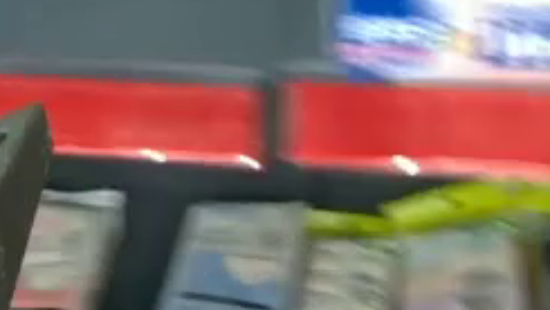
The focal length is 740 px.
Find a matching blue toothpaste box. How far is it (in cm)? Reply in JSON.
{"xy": [234, 279], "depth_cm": 70.9}
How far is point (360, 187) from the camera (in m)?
0.78
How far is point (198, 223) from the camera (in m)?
0.76
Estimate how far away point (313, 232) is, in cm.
76.8
